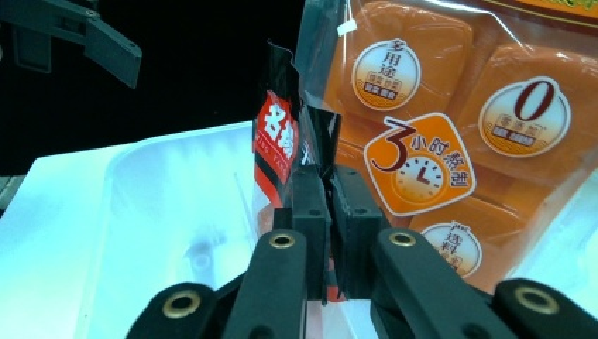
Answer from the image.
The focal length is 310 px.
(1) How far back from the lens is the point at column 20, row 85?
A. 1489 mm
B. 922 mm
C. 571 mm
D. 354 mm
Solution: B
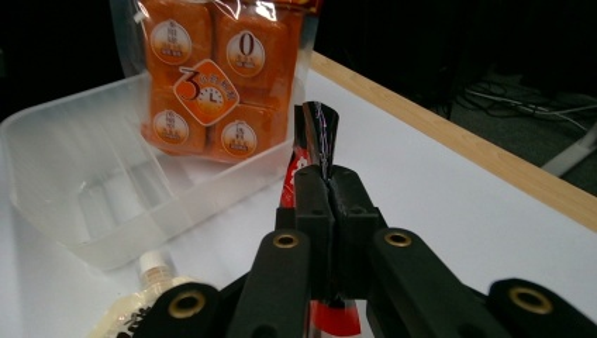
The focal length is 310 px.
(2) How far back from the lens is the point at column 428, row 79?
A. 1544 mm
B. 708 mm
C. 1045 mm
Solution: A
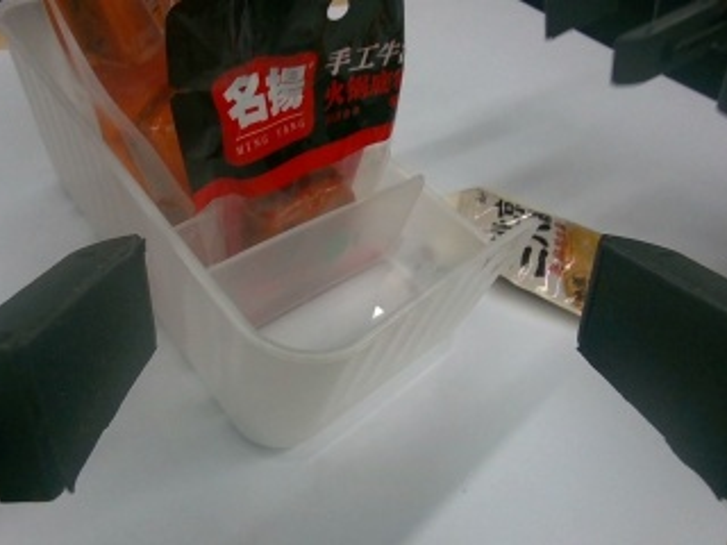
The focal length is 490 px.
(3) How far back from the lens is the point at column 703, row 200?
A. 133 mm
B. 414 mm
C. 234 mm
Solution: B
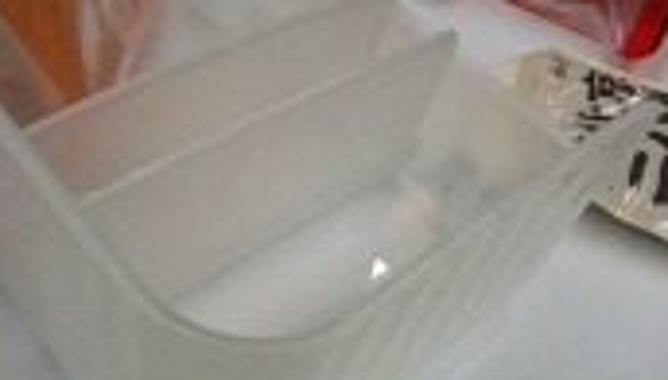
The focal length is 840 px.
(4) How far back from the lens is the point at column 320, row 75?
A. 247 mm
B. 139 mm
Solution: A
